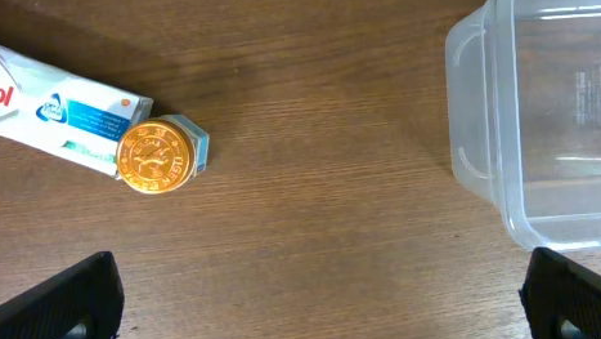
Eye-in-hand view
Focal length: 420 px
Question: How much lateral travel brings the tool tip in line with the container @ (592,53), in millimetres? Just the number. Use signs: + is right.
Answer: 183

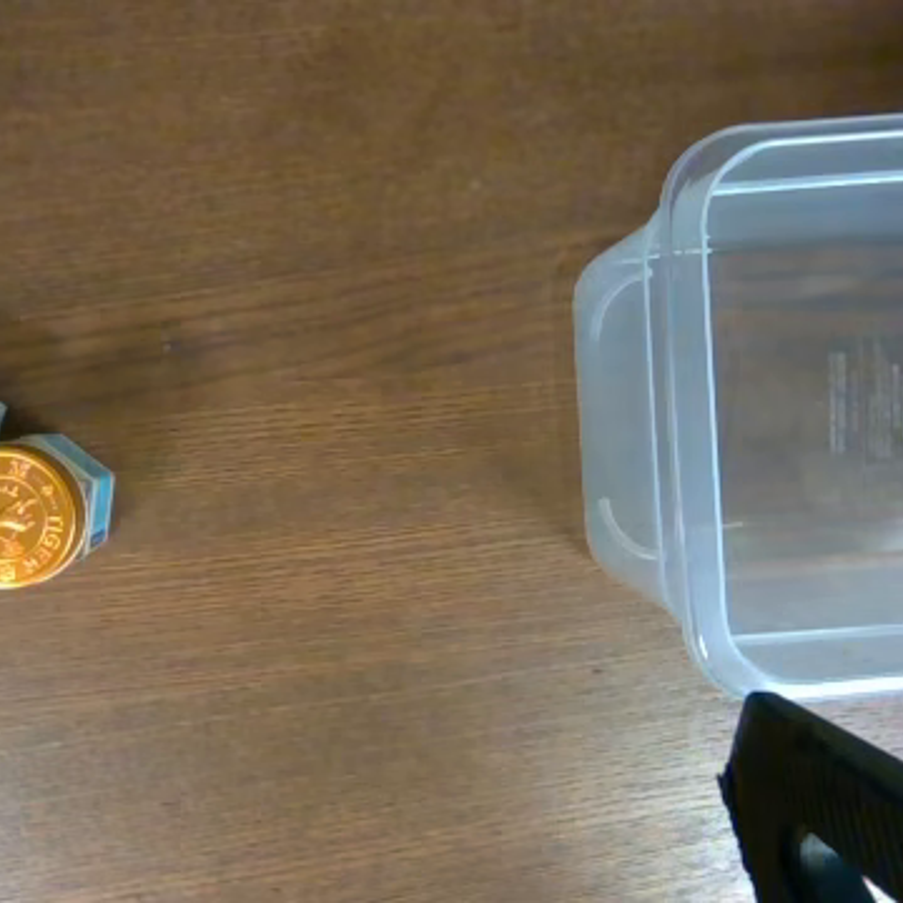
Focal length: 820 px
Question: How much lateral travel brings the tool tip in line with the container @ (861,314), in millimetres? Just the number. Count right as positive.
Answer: 183

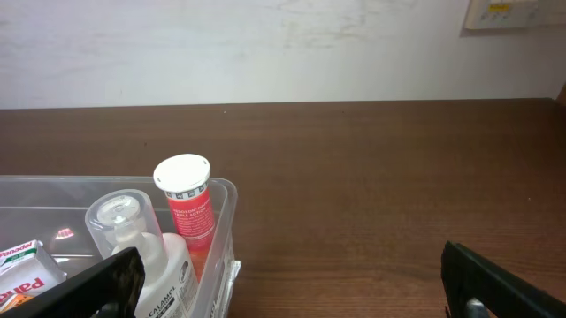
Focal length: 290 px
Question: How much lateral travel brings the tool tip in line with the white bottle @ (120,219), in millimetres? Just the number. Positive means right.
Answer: -98

